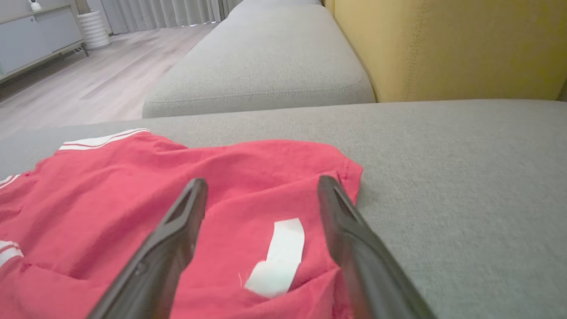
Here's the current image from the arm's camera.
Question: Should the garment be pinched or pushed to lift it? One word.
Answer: Pinched

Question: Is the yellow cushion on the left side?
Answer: No, it's on the right

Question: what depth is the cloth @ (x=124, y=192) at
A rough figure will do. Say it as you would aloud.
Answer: twenty-eight centimetres

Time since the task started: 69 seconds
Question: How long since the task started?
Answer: 69 seconds

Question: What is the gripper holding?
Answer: Nothing, it's open

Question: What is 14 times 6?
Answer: 14 times 6 is 84.

